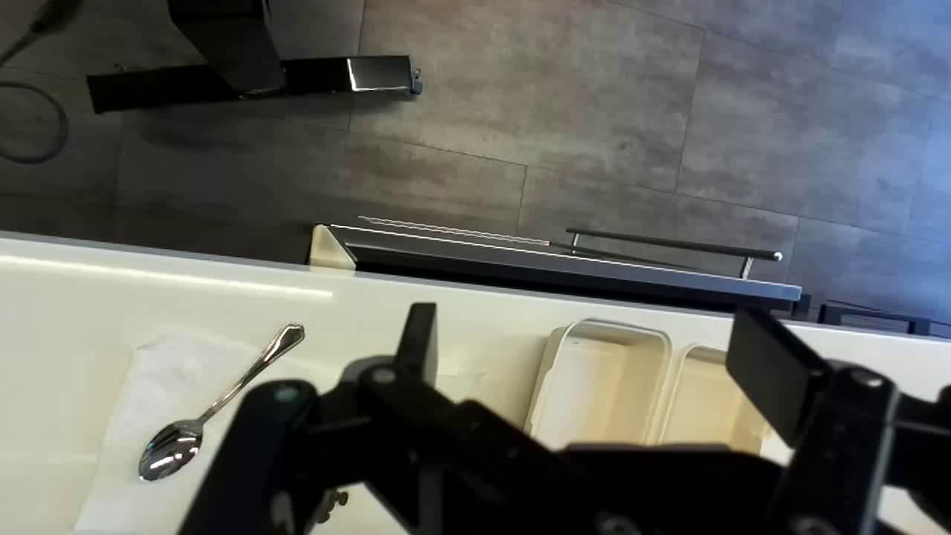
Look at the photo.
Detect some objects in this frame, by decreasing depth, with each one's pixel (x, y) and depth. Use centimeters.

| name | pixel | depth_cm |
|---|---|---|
| black metal stand | [235, 39] | 85.1 |
| beige plastic tray | [598, 380] | 56.1 |
| silver spoon | [177, 443] | 46.5 |
| white paper napkin | [171, 379] | 45.9 |

